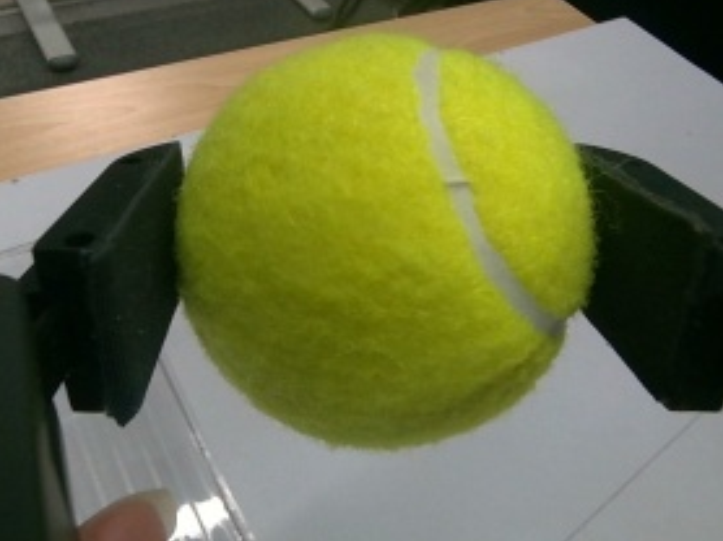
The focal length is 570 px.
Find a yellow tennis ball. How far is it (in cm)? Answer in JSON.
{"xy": [386, 235], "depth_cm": 6.0}
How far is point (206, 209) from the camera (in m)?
0.073
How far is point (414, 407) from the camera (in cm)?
6.9
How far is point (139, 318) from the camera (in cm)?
8.1
